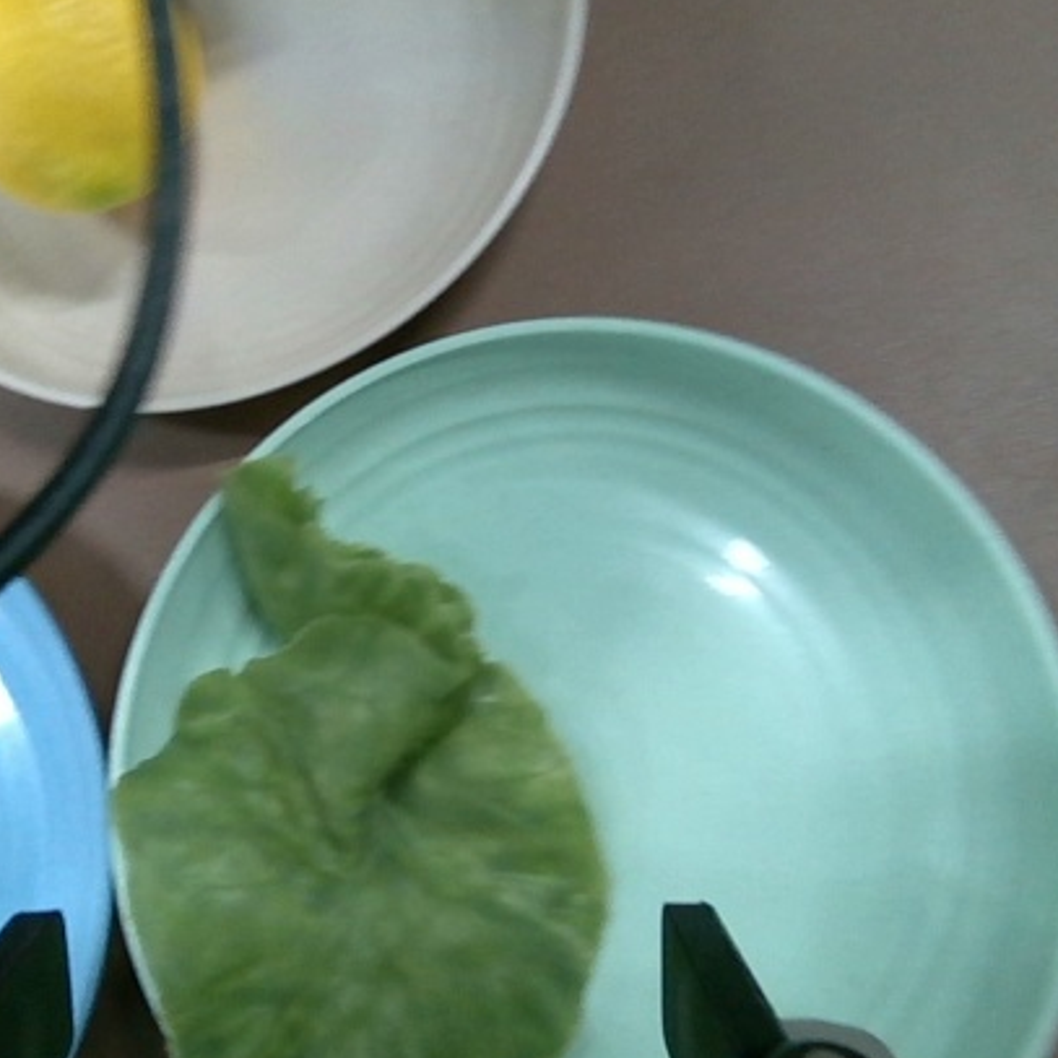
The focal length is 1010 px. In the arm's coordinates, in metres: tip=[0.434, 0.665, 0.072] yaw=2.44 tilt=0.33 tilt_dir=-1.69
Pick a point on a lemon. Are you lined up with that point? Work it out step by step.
Lemon: at (22, 19)
Where the gripper would land: (411, 886)
Gap right in the picture ≈ -0.070 m
Gap up in the picture ≈ 0.171 m
Picture right, in the arm's axes = (cos(yaw), sin(yaw)) = (cos(2.44), sin(2.44)) = (-0.764, 0.645)
Picture up, in the arm's axes = (-sin(yaw), cos(yaw)) = (-0.645, -0.764)
Move = gap right × picture right + gap up × picture up = -0.070 × (-0.764, 0.645) + 0.171 × (-0.645, -0.764) = (-0.057, -0.176) m
Goal = tip + move = (0.434, 0.665) + (-0.057, -0.176) = (0.377, 0.489) m
Length of the move = √((-0.057)² + (-0.176)²) = 0.185 m
Lined up (within 0.02 m)? 0.185 ≥ 0.02, so no
